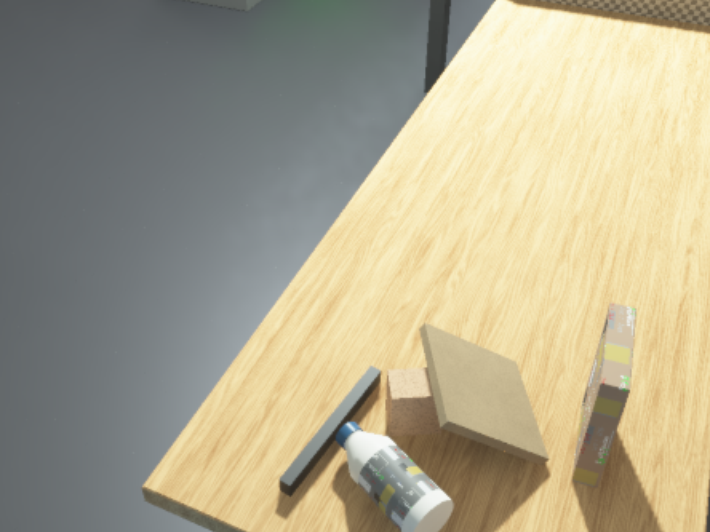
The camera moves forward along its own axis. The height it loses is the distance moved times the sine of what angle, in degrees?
41 deg.

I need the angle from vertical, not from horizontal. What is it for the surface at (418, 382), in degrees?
90 deg.

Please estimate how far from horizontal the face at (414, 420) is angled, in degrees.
90 deg.

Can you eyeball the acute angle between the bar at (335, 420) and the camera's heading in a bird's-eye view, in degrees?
32 deg.

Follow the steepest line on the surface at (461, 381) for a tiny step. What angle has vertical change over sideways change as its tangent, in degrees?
33 deg.

